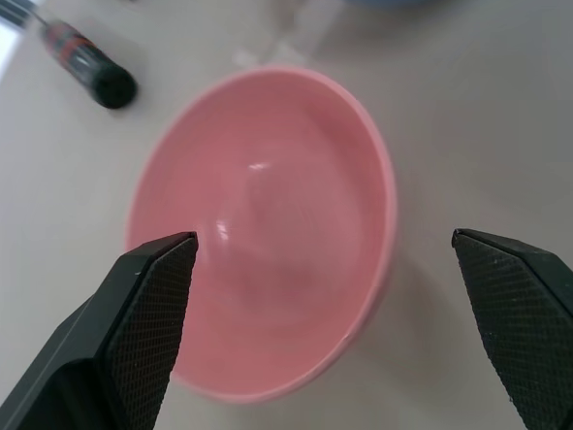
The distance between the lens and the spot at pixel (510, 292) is 3.0 in.
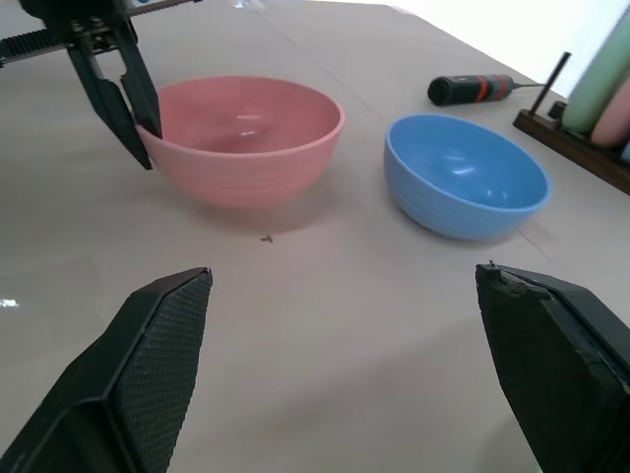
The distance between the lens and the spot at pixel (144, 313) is 2.8 in.
